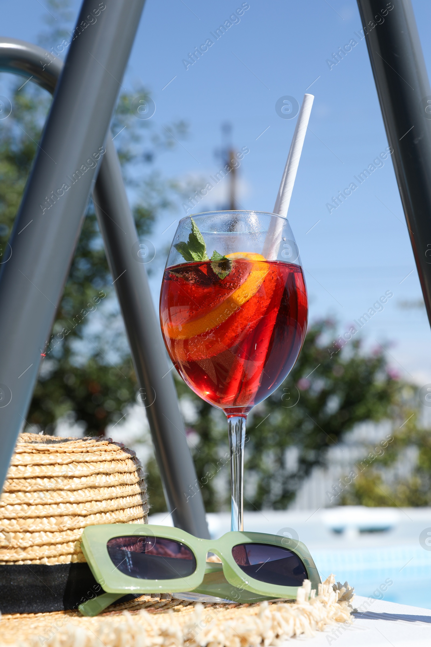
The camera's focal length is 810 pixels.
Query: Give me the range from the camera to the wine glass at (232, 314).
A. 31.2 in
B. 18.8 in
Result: B
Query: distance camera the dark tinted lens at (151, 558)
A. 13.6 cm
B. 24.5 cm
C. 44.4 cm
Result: C
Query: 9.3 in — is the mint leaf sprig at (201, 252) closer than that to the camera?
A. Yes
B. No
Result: B
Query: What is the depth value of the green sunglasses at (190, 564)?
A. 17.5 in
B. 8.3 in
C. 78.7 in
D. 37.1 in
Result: A
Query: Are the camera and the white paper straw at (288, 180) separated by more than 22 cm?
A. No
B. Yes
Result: B
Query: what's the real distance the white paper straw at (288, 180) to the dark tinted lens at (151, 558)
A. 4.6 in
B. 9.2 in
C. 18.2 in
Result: B
